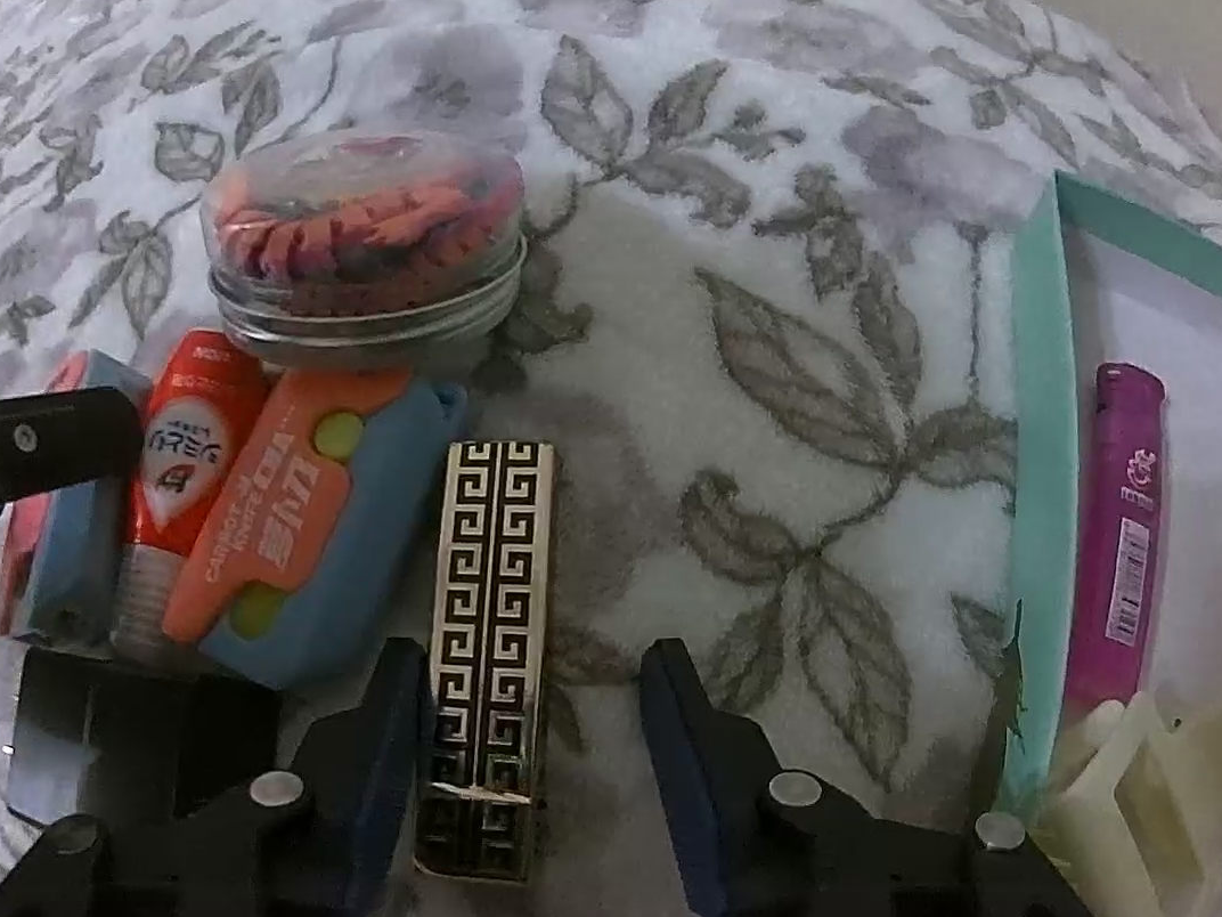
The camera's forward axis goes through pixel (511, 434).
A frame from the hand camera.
(1) With the camera at the origin and axes x forward, y left, z up, what are the coordinates of the purple lighter in mm?
Solution: (103, -121, -12)
(2) Please state where the black-and-gold patterned bar is relative to the camera as three numbers (x, y, z) in mm, using axes x forward, y left, z up.
Solution: (119, 6, -19)
(3) Where is the red tube located with respect to the camera? Answer as x, y, z in mm, with axes x forward, y left, z up.
Solution: (134, 72, 4)
